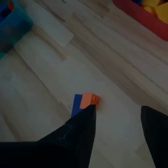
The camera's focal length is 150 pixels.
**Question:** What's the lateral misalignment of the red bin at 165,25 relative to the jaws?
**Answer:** right: 0.082 m

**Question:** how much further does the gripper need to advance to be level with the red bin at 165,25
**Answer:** 0.156 m

